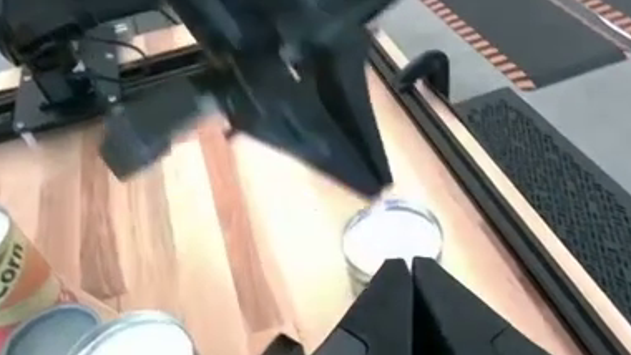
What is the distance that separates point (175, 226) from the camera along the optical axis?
529mm

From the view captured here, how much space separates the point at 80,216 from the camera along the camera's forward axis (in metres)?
0.558

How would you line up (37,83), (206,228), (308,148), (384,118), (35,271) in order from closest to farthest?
(308,148) → (35,271) → (206,228) → (384,118) → (37,83)

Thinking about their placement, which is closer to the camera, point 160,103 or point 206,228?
point 160,103

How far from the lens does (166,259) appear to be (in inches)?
19.65

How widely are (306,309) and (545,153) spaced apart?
63.6 cm

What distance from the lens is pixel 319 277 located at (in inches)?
18.10

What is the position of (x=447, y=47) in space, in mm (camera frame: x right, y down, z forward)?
(556, -546, 2248)

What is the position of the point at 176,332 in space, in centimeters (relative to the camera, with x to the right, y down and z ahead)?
(-7.0, 7.8, 27.5)

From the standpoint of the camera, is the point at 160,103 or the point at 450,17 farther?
the point at 450,17

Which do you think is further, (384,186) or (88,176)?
(88,176)

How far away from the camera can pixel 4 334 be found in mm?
360

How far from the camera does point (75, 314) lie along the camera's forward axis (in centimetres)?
34.5

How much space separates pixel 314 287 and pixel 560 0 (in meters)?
2.436

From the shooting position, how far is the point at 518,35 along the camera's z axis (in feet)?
7.363

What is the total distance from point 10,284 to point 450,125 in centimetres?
41.6

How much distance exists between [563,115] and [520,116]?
3.270ft

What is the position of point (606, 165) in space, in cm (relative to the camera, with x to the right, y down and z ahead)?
(92.3, -4.0, 165.2)

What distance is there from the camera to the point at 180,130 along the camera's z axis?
21.3 centimetres

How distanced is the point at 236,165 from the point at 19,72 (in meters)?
0.410

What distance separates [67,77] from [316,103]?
50.7cm

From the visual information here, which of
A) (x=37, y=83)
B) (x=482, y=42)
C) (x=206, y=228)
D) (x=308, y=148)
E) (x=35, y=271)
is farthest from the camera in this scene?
(x=482, y=42)

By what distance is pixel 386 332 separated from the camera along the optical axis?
2.82 inches
